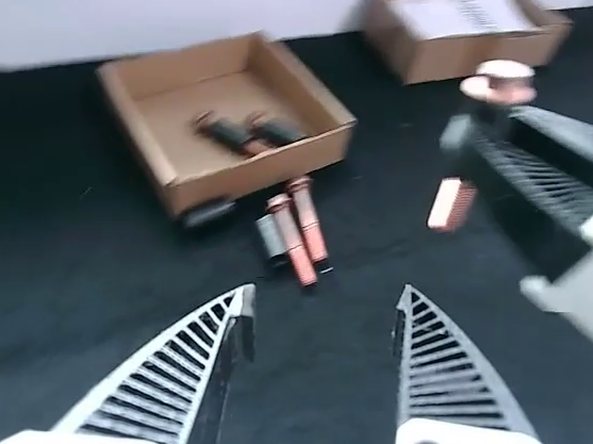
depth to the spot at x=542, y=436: 0.285 meters.
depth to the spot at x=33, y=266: 0.316 meters.
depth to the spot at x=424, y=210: 0.385 meters.
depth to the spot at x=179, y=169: 0.374 meters.
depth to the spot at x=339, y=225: 0.365 meters.
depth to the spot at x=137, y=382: 0.089 meters.
